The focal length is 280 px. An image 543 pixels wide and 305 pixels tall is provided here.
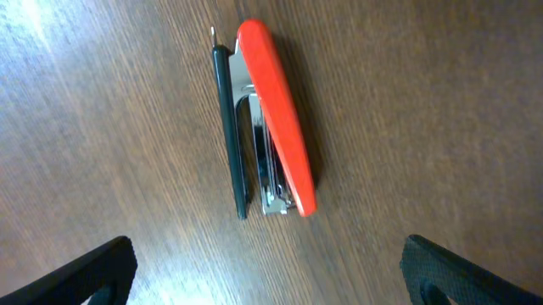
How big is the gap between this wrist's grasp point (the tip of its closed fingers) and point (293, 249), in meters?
0.088

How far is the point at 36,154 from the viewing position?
169 mm

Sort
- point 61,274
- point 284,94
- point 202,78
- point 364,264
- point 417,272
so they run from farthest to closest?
point 364,264, point 202,78, point 284,94, point 417,272, point 61,274

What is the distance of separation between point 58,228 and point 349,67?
0.209 m

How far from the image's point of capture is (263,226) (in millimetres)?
175

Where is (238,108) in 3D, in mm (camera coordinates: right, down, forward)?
(-18, -24, 149)

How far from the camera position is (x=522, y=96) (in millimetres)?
157

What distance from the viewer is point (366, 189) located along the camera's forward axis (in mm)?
169

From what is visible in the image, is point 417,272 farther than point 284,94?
No

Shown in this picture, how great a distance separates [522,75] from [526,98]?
1.4 centimetres

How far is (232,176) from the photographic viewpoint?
15.1 cm

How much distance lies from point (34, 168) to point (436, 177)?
0.817 ft

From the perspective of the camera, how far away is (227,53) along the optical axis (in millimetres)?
137

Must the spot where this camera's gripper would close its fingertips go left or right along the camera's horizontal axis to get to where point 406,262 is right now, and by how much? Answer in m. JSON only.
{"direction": "right", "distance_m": 0.047}

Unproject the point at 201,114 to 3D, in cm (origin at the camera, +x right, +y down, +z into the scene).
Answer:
(-4.2, -2.3, 16.2)

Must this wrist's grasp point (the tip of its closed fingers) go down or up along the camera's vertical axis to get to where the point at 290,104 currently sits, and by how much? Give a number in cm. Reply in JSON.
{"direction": "up", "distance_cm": 5.8}

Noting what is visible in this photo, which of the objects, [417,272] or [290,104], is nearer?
[417,272]

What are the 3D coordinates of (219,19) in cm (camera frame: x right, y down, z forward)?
(-2.9, -7.4, 15.2)

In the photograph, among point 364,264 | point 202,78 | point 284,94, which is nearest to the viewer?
point 284,94

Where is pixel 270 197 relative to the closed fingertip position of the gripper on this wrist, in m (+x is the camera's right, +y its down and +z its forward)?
(0.000, -0.009, 0.060)

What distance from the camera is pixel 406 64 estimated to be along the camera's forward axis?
15.5 cm

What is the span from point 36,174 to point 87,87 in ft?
0.218

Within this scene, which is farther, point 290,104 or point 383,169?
point 383,169

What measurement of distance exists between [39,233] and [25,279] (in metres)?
0.037

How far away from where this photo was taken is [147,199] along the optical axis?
0.173 meters

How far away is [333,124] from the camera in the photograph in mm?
162

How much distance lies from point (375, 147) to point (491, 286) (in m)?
0.109
